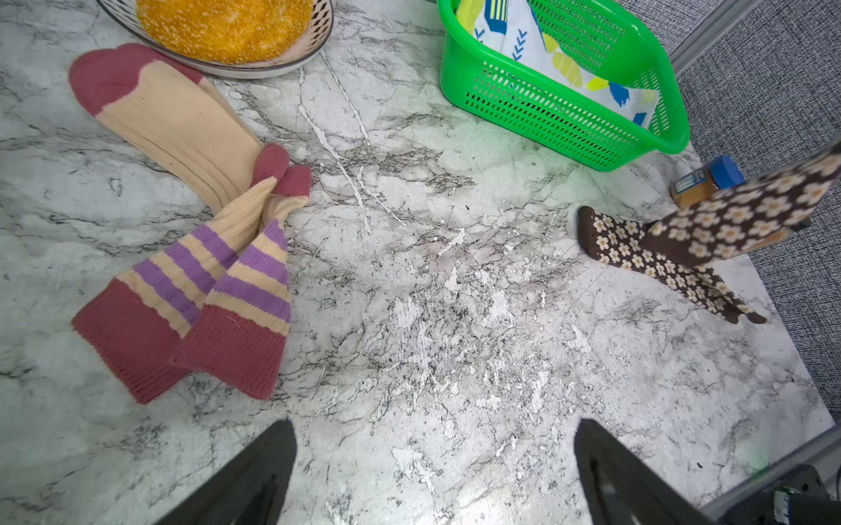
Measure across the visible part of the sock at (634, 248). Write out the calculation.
True size ≈ 24.0 cm
Edge pixels: (578, 222), (738, 297)
Apparent size = √((738 - 578)² + (297 - 222)²) = 177 px
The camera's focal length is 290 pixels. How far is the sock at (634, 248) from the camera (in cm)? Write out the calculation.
Distance = focal length × true size / apparent size = 290 × 24.0 / 177 = 39.3 cm
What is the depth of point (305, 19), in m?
0.315
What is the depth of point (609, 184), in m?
0.458
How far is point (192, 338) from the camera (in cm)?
18.6
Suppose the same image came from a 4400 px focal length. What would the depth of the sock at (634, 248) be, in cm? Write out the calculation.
Distance = focal length × true size / apparent size = 4400 × 24.0 / 177 = 596.6 cm
